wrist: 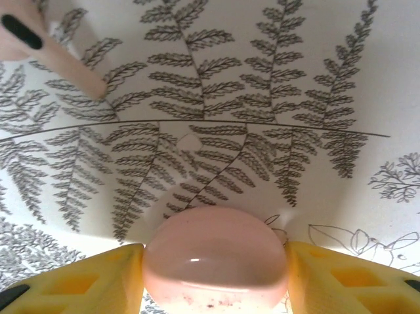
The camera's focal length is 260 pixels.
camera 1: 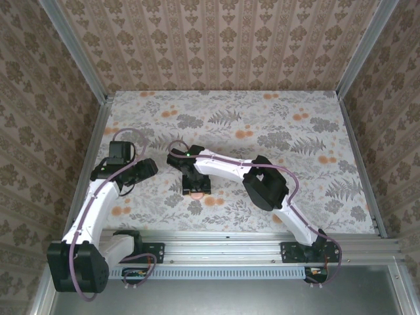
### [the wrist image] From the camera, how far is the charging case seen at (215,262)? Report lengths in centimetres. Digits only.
7.7

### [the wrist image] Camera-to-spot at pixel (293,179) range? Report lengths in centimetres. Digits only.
8.1

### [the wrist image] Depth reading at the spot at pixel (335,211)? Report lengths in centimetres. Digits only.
8.7

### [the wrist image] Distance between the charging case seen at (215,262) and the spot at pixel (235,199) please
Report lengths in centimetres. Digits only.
2.1

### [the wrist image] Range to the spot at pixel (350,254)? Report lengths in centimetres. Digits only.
9.7

